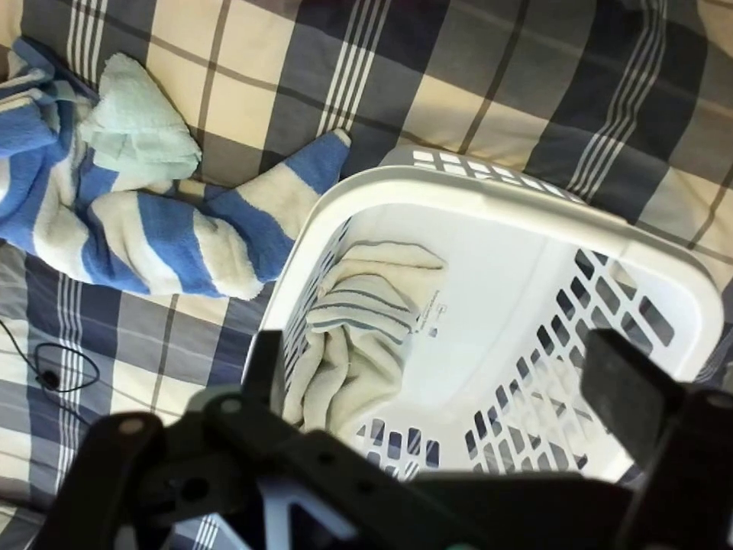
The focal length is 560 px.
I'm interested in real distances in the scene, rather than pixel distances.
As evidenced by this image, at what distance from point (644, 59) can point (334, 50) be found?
0.351 m

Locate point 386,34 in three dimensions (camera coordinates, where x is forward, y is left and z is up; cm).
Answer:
(63.4, -2.2, 27.0)

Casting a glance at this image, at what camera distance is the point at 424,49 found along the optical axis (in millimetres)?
640

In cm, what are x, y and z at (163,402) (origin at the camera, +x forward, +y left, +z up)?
(96.9, 36.0, -22.5)

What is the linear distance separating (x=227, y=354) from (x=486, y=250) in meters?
0.441

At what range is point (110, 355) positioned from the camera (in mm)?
919

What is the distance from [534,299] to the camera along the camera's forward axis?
2.583ft

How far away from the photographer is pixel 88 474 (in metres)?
0.091

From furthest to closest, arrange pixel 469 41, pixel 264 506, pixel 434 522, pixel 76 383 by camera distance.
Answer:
pixel 76 383 > pixel 469 41 > pixel 264 506 > pixel 434 522

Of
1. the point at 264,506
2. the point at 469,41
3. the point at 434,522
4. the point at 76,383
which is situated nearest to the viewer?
the point at 434,522

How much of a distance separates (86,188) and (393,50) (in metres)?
0.426

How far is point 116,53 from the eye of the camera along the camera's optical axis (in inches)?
25.50

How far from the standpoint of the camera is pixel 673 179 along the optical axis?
705 millimetres

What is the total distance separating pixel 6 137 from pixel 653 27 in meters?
0.733

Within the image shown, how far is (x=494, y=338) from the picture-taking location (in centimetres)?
83.8

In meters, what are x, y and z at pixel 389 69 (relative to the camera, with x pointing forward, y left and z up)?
(0.653, -0.025, 0.238)

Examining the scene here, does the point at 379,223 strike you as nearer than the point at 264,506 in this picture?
No

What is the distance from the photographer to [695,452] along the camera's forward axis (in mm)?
97

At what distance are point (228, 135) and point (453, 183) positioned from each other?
36.2 cm

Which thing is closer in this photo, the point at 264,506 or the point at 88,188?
the point at 264,506

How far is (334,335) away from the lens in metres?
0.751

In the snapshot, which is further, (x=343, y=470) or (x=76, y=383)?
(x=76, y=383)

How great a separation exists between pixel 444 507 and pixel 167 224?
68.4cm
